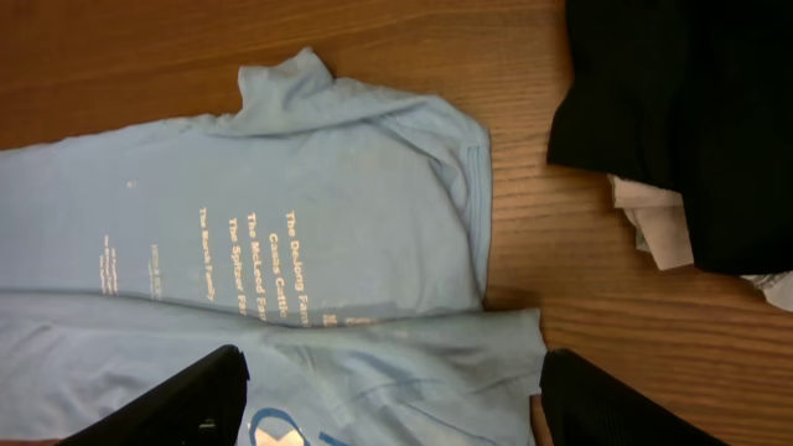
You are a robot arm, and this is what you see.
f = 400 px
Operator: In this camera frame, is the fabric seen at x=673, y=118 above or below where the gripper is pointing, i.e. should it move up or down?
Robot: Up.
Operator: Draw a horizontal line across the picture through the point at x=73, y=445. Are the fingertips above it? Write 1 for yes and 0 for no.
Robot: 1.
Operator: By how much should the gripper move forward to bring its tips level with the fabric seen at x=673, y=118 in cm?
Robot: 13.9 centimetres.
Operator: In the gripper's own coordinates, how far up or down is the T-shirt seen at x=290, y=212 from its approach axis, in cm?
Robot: 6.9 centimetres down.
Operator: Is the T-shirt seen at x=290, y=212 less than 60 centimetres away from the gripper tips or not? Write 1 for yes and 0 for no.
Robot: 1
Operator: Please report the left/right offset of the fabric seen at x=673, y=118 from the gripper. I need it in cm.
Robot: 14.4 centimetres right.
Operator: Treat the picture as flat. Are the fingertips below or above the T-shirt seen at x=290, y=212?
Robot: Below.
